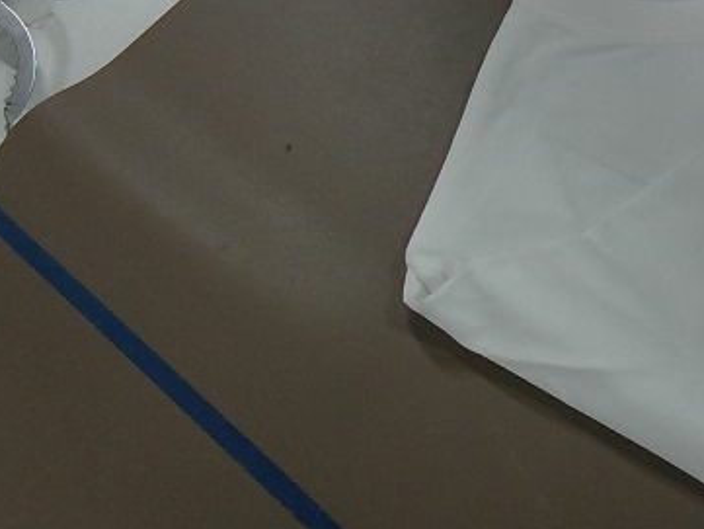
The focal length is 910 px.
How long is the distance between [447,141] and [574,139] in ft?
0.199

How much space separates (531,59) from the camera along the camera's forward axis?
44.9 centimetres

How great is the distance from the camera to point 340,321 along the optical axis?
40.9 cm

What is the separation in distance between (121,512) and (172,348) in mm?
74

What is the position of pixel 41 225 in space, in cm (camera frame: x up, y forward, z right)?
(1.9, 46.1, -15.2)

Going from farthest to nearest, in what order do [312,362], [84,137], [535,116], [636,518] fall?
[84,137] → [535,116] → [312,362] → [636,518]

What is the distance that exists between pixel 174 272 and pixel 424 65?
0.529 ft

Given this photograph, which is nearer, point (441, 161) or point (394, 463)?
point (394, 463)

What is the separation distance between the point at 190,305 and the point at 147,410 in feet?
0.170

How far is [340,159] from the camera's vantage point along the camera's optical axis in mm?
446

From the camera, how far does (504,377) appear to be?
0.383m

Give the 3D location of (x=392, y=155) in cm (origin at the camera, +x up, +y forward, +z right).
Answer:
(5.3, 44.2, 2.0)

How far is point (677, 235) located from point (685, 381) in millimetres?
68

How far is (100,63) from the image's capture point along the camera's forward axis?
0.641m

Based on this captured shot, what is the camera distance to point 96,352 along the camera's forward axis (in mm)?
425

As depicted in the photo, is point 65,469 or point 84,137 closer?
point 65,469

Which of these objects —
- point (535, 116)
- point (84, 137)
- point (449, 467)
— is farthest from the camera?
point (84, 137)

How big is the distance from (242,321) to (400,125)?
12.3 cm

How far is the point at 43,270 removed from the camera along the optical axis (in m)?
0.450

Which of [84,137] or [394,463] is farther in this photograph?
[84,137]

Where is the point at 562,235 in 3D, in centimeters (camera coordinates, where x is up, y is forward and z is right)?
(1.3, 40.5, 9.5)

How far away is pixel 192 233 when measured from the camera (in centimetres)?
44.3

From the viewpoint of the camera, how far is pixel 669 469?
35.2 cm
